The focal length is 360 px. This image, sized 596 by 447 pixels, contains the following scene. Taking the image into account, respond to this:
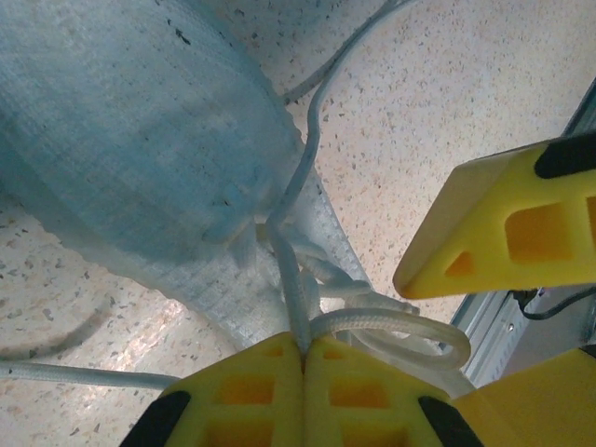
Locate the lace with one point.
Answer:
(307, 158)

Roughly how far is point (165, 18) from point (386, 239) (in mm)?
183

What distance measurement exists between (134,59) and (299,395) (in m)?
0.101

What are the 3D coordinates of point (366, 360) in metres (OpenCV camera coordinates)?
(0.014, 0.029, 0.076)

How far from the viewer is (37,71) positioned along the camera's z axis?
88mm

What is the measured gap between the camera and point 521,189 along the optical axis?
0.064 meters

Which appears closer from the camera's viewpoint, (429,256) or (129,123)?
(429,256)

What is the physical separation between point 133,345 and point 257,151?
0.093 metres

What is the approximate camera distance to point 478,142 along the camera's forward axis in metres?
0.302

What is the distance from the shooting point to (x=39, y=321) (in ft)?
0.404

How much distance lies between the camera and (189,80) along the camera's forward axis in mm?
115

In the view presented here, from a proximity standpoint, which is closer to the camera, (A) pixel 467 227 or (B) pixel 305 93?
(A) pixel 467 227

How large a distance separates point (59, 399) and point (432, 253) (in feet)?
0.464

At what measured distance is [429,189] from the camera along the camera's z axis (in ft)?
0.874

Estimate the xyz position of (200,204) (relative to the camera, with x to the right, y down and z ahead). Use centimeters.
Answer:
(-2.9, -0.6, 10.9)

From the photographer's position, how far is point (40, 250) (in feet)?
0.394

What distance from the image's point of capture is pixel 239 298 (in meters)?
0.121

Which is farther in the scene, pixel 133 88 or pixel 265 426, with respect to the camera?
pixel 133 88
